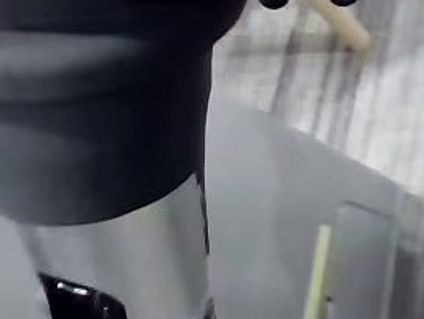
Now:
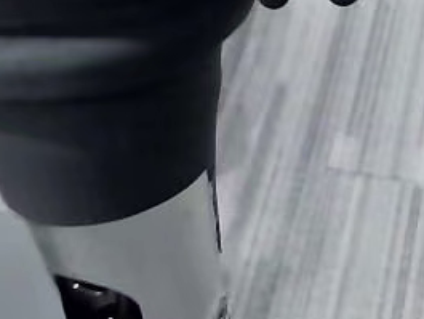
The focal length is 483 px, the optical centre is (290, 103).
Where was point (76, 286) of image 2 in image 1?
on the gripper
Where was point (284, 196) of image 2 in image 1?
out of view
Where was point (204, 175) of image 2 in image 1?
on the gripper
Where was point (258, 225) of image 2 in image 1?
out of view
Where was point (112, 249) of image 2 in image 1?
on the gripper
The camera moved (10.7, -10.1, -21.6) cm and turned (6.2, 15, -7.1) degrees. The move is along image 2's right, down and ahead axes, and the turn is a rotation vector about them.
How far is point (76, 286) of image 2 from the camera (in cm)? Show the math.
Match in image 1: it moves with the camera, so can't triangulate
Depth by eye: about 5.1 cm
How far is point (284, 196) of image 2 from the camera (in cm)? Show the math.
Match in image 1: out of view, so can't triangulate
Depth by eye: about 65.5 cm
